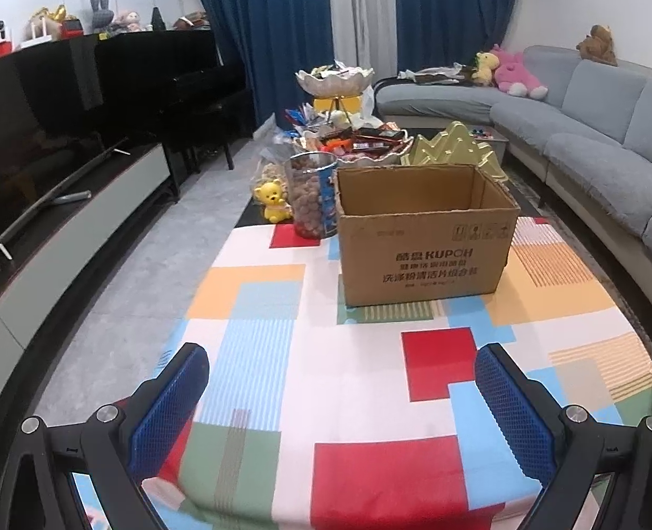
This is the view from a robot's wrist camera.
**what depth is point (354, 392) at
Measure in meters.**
0.349 m

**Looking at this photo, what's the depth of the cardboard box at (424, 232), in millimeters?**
373 mm

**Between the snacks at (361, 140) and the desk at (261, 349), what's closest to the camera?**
the desk

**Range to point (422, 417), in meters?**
0.311 m

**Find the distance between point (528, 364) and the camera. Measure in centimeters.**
33.7 cm

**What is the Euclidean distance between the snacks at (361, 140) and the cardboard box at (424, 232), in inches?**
14.6 in

